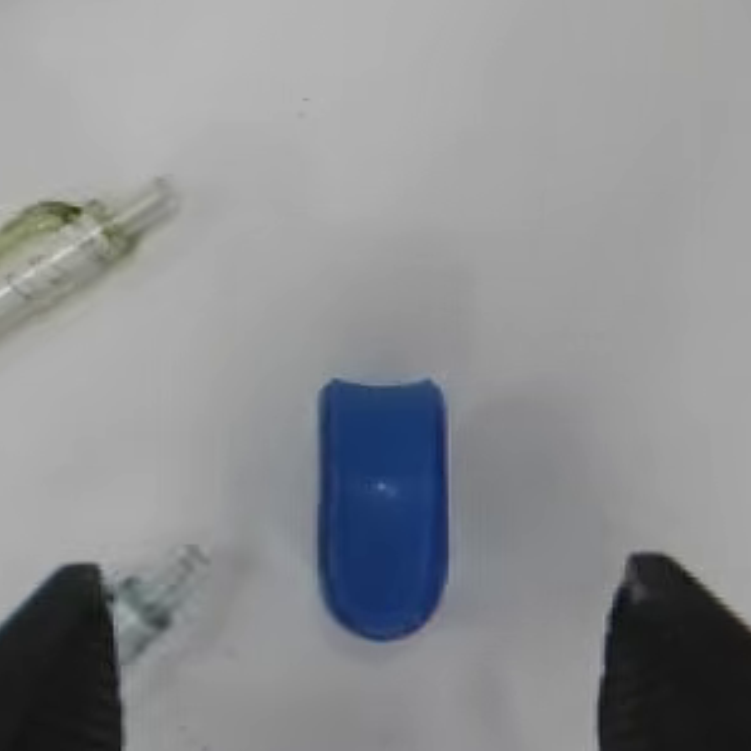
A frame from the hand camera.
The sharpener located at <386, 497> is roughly 19 mm across.
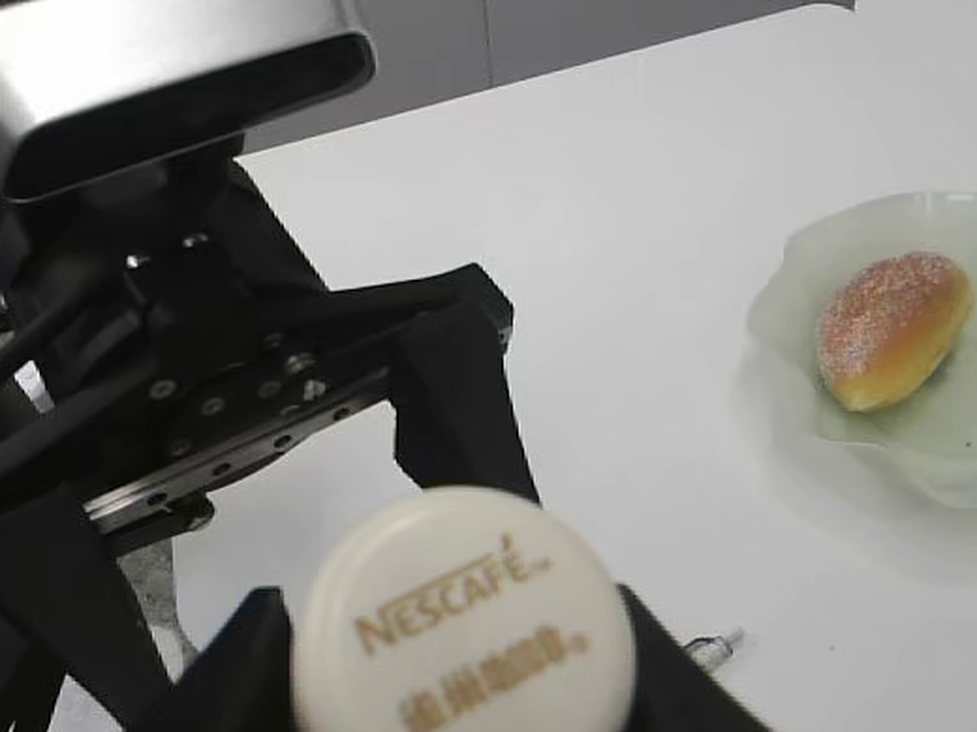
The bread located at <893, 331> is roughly 70 mm across.
